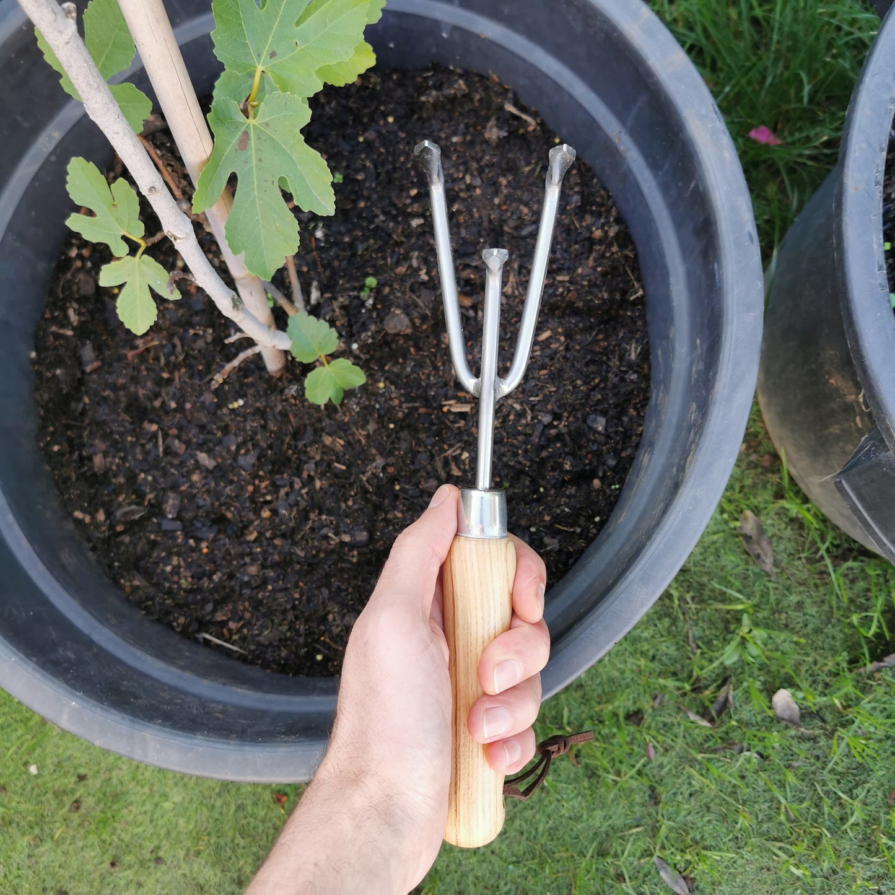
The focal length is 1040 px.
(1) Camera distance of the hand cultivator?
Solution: ~0.386 meters
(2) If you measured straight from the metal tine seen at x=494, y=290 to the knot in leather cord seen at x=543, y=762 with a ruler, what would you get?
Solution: ~0.196 meters
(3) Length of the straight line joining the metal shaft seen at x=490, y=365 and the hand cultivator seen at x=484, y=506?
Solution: ~0.054 meters
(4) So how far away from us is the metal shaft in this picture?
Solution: ~0.396 meters
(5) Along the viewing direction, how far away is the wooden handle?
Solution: ~0.392 meters
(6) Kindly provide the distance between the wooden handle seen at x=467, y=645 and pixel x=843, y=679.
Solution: ~0.272 meters
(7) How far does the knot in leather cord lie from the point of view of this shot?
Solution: ~0.432 meters
